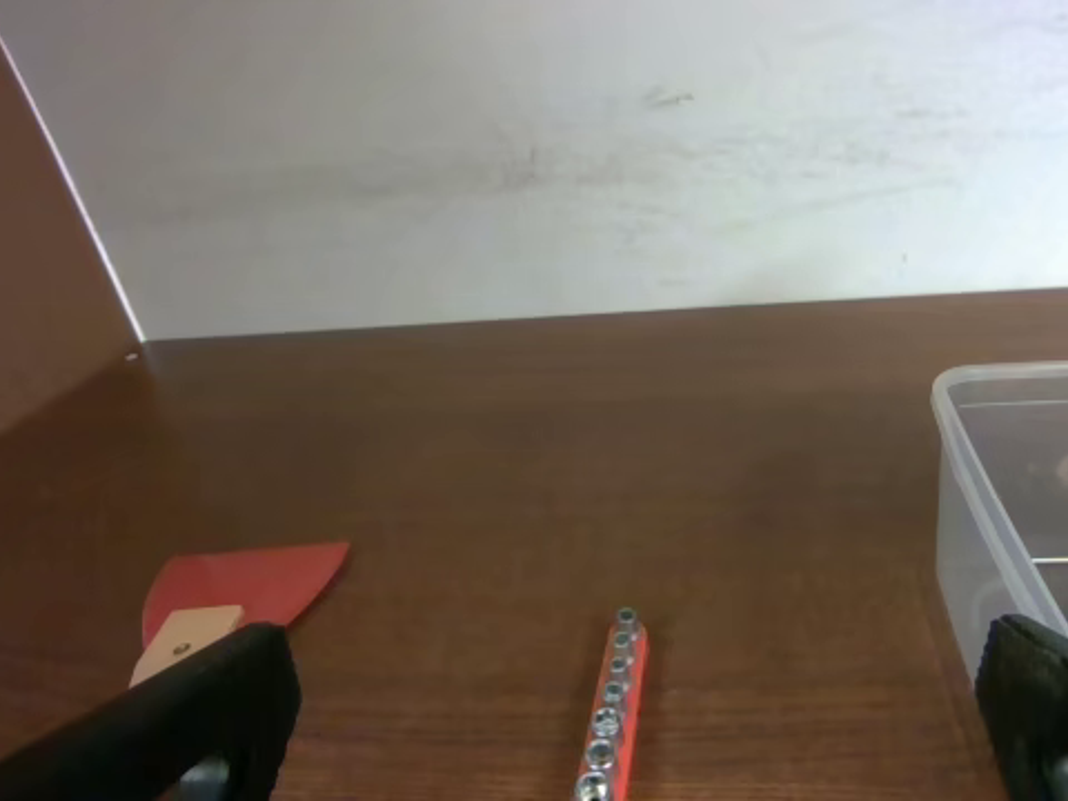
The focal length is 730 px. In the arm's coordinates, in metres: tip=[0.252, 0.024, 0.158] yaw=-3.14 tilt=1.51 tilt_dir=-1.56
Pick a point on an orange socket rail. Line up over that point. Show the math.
Orange socket rail: pixel (608, 755)
Spot straight below the gripper: below the image
Error right in the image ≈ -0.025 m
Error up in the image ≈ 0.087 m
Image right, in the arm's axes = (cos(yaw), sin(yaw)) = (cos(-3.14), sin(-3.14)) = (-1.000, -0.002)
Image up, in the arm's axes = (-sin(yaw), cos(yaw)) = (0.002, -1.000)
Move = error right * image right + error up * image up = -0.025 * (-1.000, -0.002) + 0.087 * (0.002, -1.000) = (0.025, -0.087) m
New position = tip + move = (0.252, 0.024) + (0.025, -0.087) = (0.277, -0.063) m
Length of the move = sqrt(0.025^2 + (-0.087)^2) = 0.091 m
Lined up to begin with (within 0.02 m)? 0.091 >= 0.02, so no
